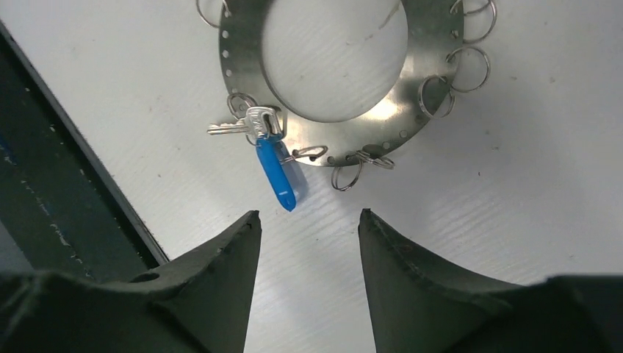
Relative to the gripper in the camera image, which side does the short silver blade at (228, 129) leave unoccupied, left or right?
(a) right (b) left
(a) right
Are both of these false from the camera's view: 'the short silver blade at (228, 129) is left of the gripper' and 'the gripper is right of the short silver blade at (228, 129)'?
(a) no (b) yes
(a) no
